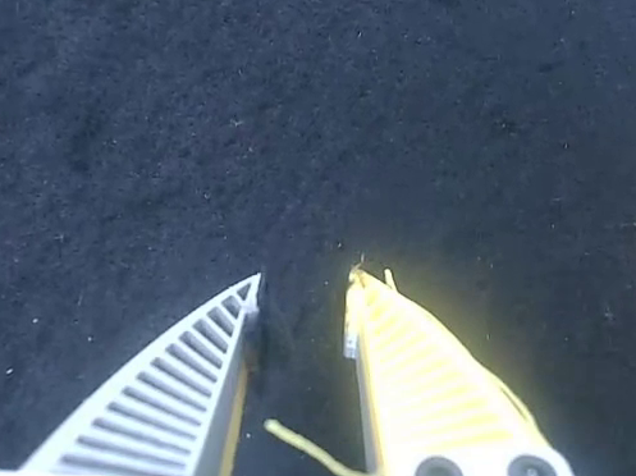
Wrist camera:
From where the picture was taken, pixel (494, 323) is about 7 inches away.
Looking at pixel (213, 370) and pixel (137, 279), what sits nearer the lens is pixel (213, 370).
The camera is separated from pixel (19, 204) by 7 inches.
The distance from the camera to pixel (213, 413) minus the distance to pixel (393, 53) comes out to -5 inches.
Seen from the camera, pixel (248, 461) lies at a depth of 6 inches.
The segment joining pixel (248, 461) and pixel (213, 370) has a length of 3 inches.
